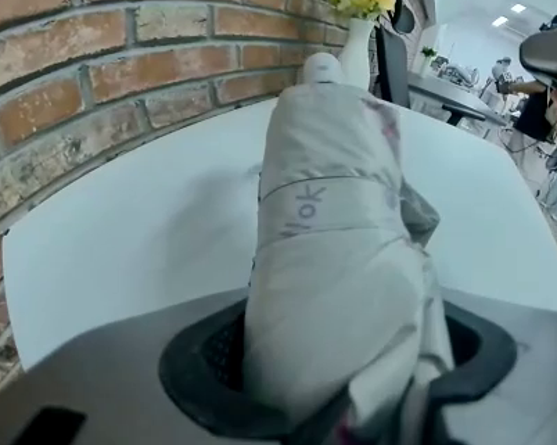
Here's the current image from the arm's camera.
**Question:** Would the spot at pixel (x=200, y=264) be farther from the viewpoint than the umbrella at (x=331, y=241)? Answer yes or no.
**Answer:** Yes

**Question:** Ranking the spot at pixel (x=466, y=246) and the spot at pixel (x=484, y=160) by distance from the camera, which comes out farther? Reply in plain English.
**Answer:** In this photo, of the spot at pixel (x=466, y=246) and the spot at pixel (x=484, y=160), the more distant one is the spot at pixel (x=484, y=160).

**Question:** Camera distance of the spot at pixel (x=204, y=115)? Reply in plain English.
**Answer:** The estimated depth of the spot at pixel (x=204, y=115) from the camera is 34.4cm.

